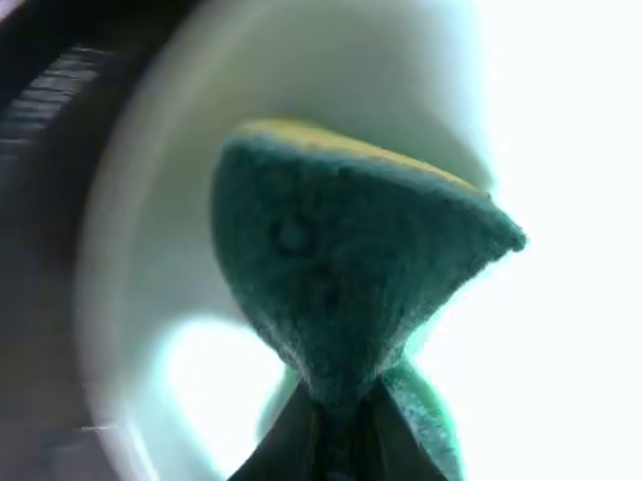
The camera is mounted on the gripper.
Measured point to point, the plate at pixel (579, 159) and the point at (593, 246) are 23 millimeters apart.
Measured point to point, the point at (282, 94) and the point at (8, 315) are 88 millimeters apart.
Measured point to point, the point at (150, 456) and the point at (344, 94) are 109 millimeters apart.
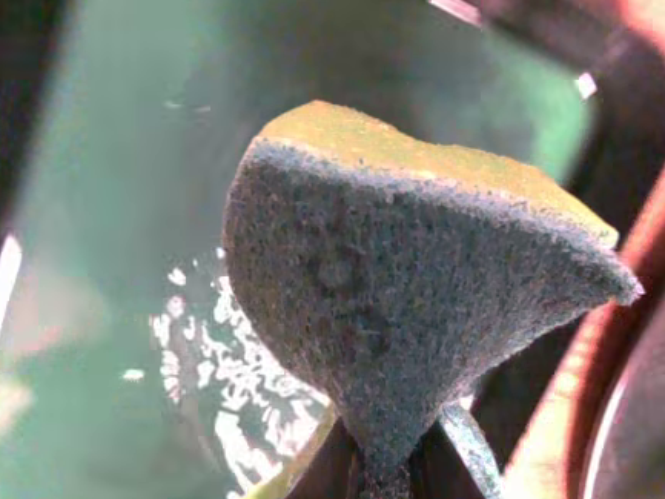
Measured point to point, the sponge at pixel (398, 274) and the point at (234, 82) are 112 millimeters apart.
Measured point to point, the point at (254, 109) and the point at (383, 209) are 106 millimeters apart.
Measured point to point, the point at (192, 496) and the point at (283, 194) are 168 millimeters apart.
